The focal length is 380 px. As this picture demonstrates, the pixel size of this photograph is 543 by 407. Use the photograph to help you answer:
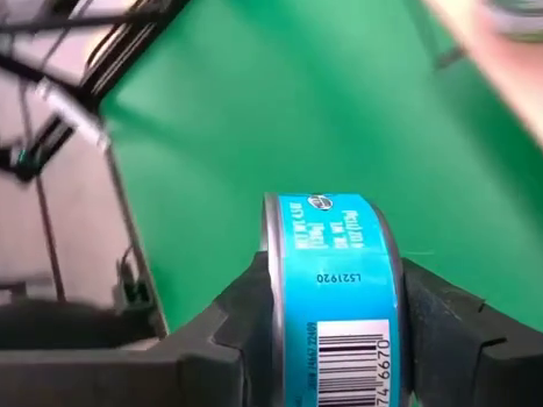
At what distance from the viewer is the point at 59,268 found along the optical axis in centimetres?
235.6

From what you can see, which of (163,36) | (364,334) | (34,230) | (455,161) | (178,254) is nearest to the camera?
(364,334)

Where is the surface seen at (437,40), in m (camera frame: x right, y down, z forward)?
(0.188, -0.184, 0.412)

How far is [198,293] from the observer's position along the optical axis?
21.24 inches

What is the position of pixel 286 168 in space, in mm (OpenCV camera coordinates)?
(21, -46, 495)

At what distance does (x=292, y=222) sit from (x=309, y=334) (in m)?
0.029

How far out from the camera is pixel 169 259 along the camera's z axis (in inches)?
23.10

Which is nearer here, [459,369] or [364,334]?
[459,369]

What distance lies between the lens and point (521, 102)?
0.222 meters

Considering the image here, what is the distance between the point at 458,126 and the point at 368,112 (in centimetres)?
10.6

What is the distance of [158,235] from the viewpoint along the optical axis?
612 millimetres

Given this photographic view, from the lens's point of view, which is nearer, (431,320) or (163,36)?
(431,320)

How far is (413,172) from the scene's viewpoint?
399mm

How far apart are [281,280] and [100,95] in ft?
2.637

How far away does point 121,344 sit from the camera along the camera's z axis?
1.800 feet

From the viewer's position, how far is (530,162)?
0.337 m

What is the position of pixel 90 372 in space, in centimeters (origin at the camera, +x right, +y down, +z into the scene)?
(-1.7, 1.6, 3.7)

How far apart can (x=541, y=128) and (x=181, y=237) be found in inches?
18.93

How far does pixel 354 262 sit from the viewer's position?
0.093 m

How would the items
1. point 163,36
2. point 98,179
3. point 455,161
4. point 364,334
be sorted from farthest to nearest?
1. point 98,179
2. point 163,36
3. point 455,161
4. point 364,334

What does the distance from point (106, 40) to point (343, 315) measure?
0.856 meters

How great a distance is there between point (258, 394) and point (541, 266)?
34.2 cm

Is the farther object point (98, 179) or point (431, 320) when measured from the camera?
point (98, 179)
